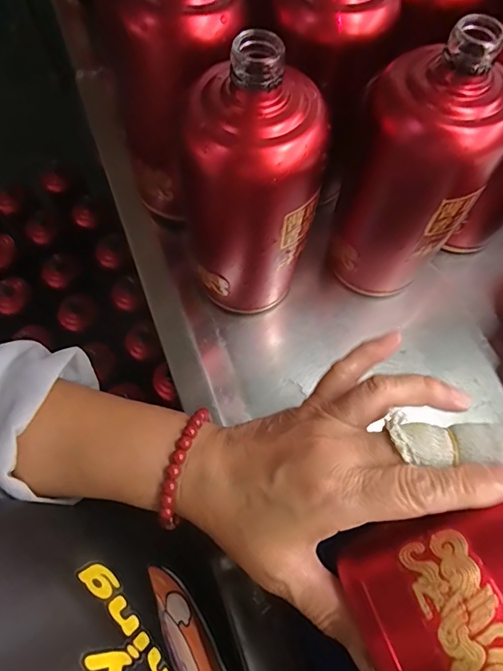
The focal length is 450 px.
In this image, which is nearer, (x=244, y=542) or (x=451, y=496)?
(x=451, y=496)

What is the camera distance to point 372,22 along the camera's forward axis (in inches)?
10.92

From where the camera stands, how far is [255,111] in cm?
22.1

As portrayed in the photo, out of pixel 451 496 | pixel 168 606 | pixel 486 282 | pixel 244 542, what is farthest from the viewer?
pixel 486 282

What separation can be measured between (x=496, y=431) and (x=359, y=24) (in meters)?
0.25

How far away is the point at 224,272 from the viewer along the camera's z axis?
13.29 inches

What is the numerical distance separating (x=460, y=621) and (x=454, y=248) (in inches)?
11.84

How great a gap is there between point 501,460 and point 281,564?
0.364ft

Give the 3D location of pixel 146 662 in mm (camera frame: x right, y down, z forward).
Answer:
(-45, 140, 194)

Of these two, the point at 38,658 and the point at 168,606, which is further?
the point at 168,606

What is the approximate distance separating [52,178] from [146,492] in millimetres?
869

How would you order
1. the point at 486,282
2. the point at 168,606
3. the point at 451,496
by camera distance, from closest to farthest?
the point at 451,496, the point at 168,606, the point at 486,282

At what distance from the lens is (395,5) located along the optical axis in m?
0.28

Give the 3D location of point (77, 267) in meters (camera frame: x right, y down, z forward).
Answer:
(-0.329, -0.129, 0.856)

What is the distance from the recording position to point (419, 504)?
0.19 metres

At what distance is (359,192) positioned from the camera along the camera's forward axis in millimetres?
301

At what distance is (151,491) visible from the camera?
237 millimetres

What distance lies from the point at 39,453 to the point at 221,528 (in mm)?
112

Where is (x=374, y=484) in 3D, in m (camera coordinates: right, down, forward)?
(0.054, 0.066, 0.199)

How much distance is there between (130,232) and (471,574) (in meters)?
0.34

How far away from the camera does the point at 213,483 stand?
0.752ft

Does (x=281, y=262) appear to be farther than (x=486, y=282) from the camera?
No

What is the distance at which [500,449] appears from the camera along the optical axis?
0.21 metres
